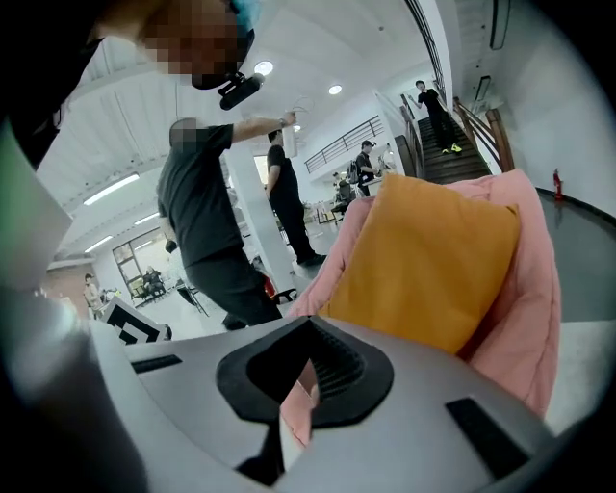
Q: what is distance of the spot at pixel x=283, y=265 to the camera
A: The camera is 5.2 feet from the spot at pixel x=283, y=265.
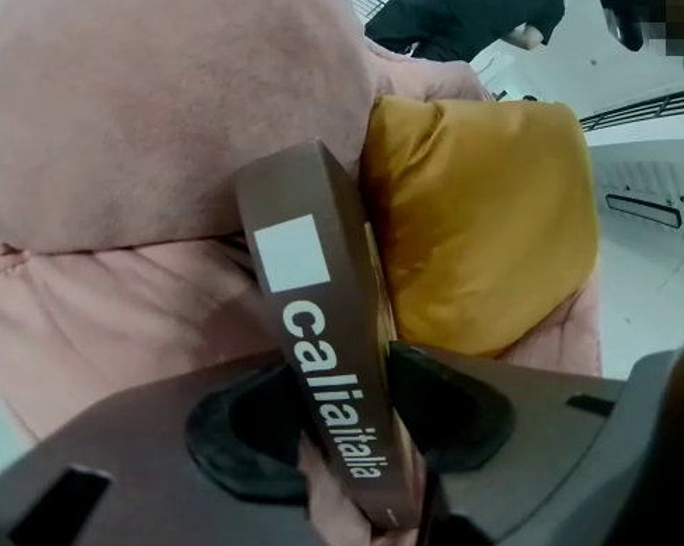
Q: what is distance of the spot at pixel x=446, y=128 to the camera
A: The camera is 0.5 feet from the spot at pixel x=446, y=128.
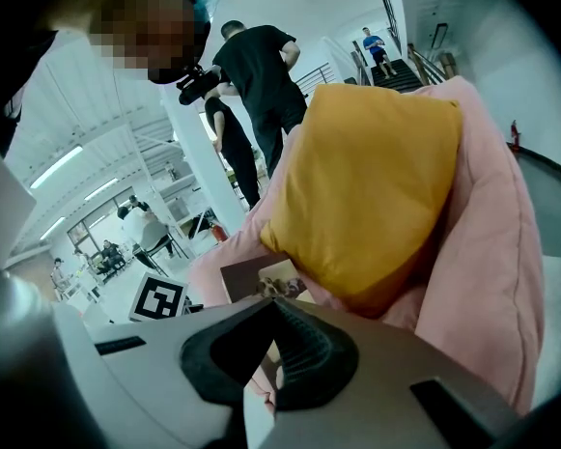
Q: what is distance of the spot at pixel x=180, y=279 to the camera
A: The camera is 5.3 feet from the spot at pixel x=180, y=279.
